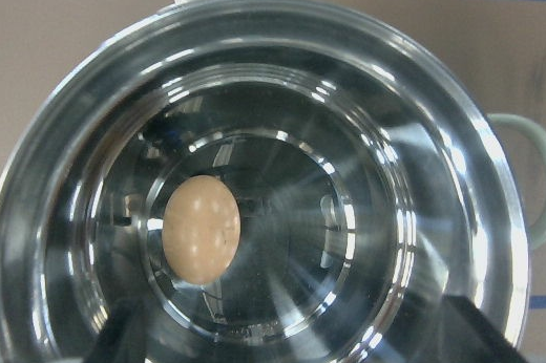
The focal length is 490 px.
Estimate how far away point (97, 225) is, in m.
0.26
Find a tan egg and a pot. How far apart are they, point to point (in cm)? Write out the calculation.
Tan egg: pixel (201, 220), depth ≈ 27.9 cm
Pot: pixel (364, 168), depth ≈ 29.2 cm
Offset across the image ≈ 10.1 cm
Depth offset = 29.2 − 27.9 = 1.3 cm
Total distance = √(offset across the image² + depth offset²) = √(10.1² + 1.3²) = 10.2 cm
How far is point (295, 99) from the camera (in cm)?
28.2
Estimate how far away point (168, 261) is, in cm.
28.6
